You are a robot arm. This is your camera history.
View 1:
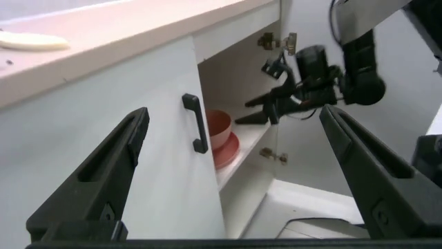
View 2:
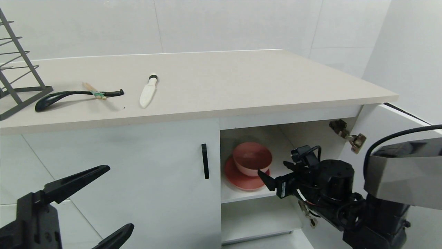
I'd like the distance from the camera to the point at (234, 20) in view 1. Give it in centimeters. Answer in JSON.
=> {"estimate_cm": 35.4}
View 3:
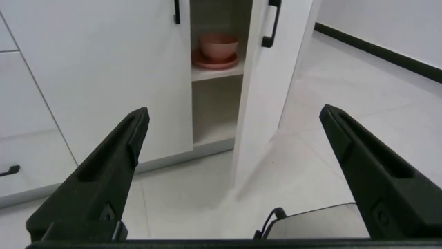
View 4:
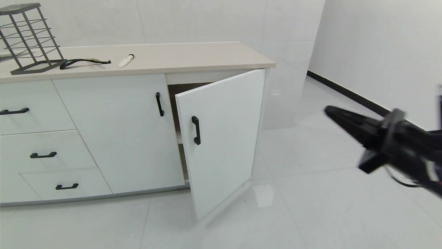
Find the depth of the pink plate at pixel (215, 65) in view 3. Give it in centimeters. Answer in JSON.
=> {"estimate_cm": 75.6}
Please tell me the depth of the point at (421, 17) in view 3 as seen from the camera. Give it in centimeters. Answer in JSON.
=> {"estimate_cm": 168.3}
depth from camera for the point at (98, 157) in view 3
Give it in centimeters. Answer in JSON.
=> {"estimate_cm": 8.9}
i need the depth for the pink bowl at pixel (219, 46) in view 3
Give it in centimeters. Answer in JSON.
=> {"estimate_cm": 73.9}
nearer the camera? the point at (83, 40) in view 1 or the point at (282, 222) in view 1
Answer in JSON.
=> {"estimate": "point at (83, 40) in view 1"}
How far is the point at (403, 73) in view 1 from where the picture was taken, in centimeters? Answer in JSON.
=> {"estimate_cm": 55.1}
